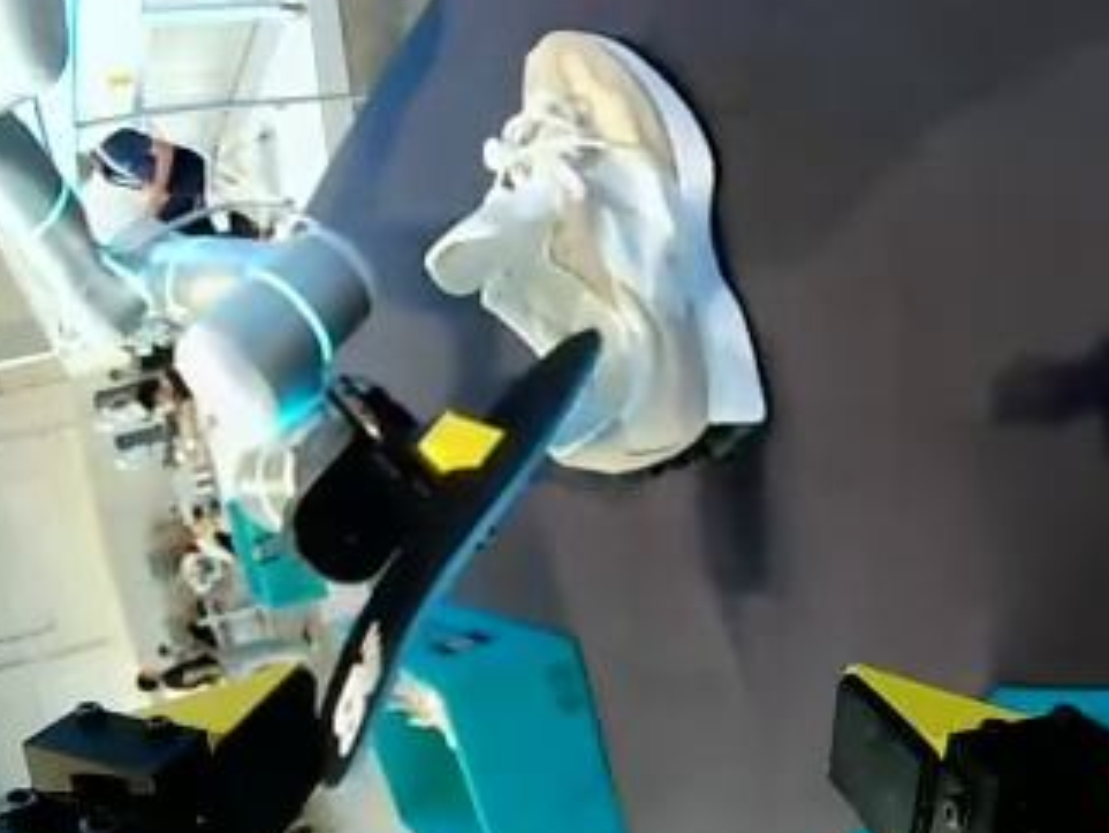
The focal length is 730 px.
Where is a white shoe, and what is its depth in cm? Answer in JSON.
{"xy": [589, 233], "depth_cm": 37.5}
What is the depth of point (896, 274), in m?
0.33
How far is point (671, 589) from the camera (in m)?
0.52
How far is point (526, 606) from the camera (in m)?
0.71
